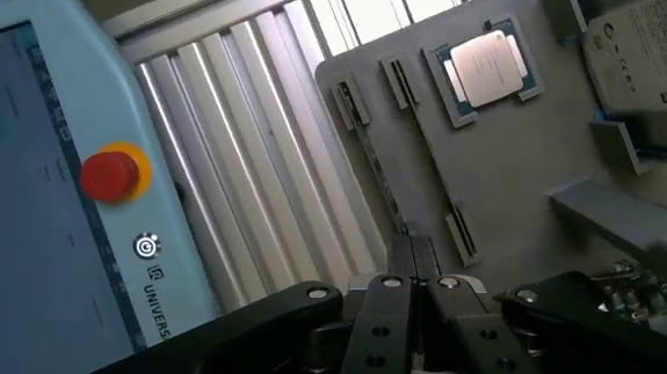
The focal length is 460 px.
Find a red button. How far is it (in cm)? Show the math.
Pixel: (109, 177)
Edge pixels: (109, 152), (109, 203)
Span in the image = 203 - 152 = 51 px
True span: about 3.0 cm
Distance from the camera = focal length * true span / span in the image = 460 * 3.0 / 51 = 27.1 cm
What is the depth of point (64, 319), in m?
0.29
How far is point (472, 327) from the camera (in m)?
0.09
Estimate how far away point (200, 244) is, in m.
0.33
